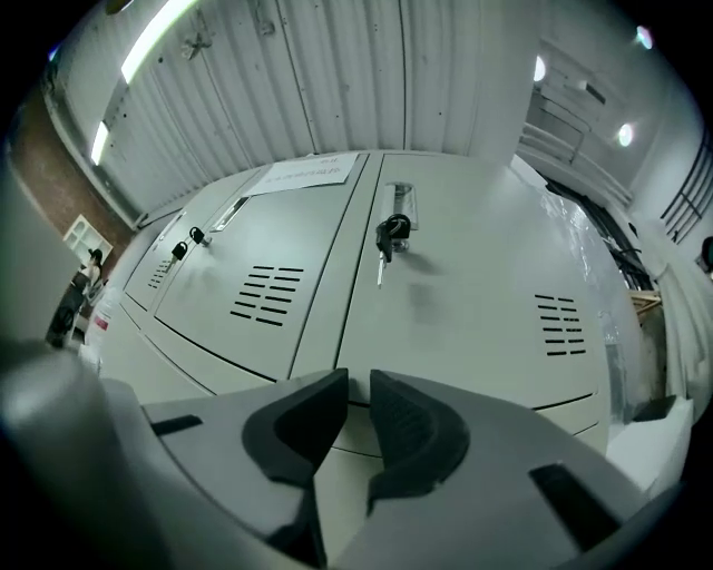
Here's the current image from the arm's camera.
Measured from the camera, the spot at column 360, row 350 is 12cm away.
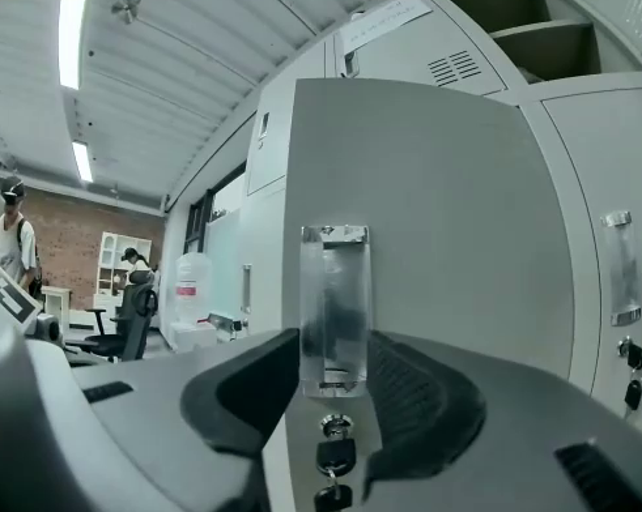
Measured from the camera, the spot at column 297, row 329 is 11cm away.
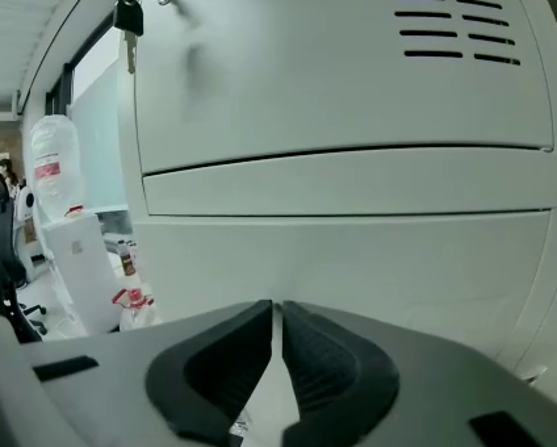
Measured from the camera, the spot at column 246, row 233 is 11cm away.
